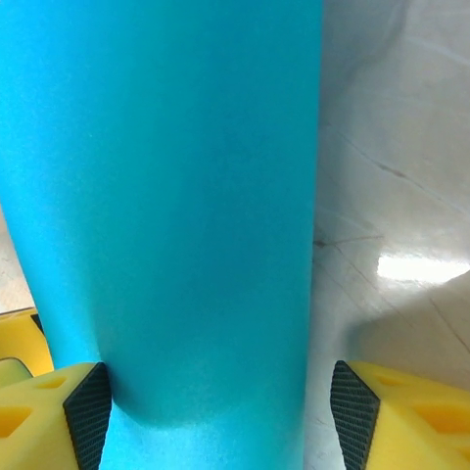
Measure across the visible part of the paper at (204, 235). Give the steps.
Actual span: about 7.1 cm
Edges: (11, 235), (311, 235)
Span in the image = 311 - 11 = 300 px
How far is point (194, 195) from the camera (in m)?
0.066
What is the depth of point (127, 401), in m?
0.093
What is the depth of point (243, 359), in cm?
8.3
